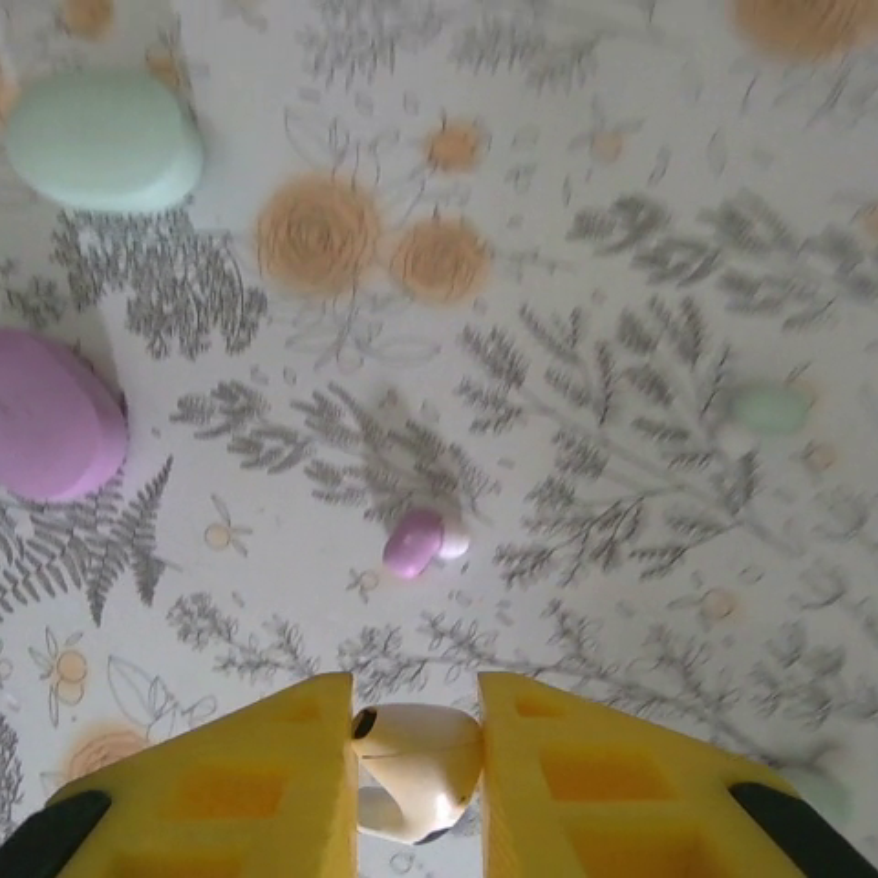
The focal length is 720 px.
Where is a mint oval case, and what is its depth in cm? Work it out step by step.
Position in the image: (105, 139)
Edge pixels: (6, 140), (200, 140)
Span in pixels = 200 - 6 = 194 px
True span ≈ 6.0 cm
Depth = focal length * true span / span in pixels = 720 * 6.0 / 194 = 22.3 cm
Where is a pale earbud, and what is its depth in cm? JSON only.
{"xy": [423, 772], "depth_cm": 8.3}
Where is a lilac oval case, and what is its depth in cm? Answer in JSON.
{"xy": [35, 414], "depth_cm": 21.7}
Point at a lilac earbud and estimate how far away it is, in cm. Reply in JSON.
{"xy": [412, 542], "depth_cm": 21.6}
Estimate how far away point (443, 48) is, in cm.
23.5
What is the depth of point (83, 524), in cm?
24.0
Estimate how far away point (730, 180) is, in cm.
22.5
